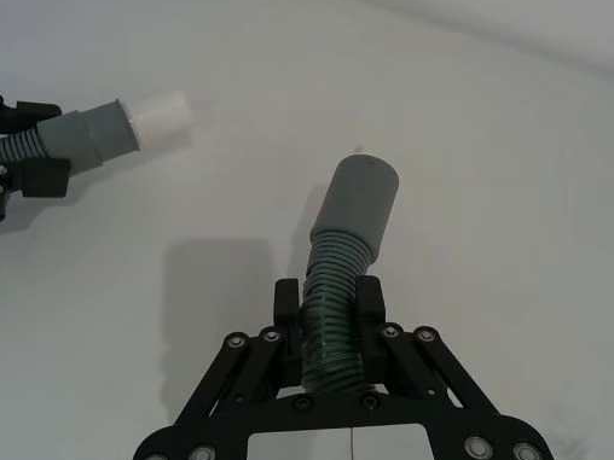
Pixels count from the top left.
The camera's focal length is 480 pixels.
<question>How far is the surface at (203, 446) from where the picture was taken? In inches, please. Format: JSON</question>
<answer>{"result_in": 4.1}</answer>
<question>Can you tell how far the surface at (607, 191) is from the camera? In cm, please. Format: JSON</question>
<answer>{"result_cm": 22.6}</answer>
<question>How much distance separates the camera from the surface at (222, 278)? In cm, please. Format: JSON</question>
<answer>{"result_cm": 19.2}</answer>
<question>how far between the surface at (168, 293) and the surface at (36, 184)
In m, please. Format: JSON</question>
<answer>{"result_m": 0.063}</answer>
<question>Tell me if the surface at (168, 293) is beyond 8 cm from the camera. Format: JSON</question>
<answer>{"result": true}</answer>
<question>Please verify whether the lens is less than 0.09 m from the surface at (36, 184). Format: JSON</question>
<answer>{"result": false}</answer>
